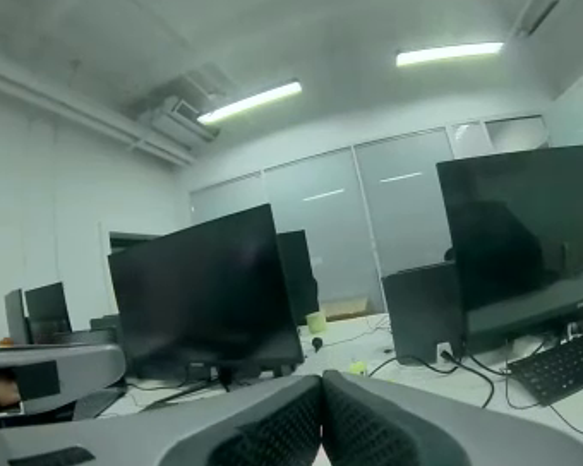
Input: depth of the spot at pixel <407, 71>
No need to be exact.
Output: 308 cm from the camera.
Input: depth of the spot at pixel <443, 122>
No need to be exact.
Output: 293 cm from the camera.
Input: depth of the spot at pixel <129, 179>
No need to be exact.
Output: 314 cm from the camera.
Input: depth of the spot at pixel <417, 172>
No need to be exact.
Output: 299 cm from the camera.
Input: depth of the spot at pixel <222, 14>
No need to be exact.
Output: 230 cm from the camera.
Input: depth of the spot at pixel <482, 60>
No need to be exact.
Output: 278 cm from the camera.
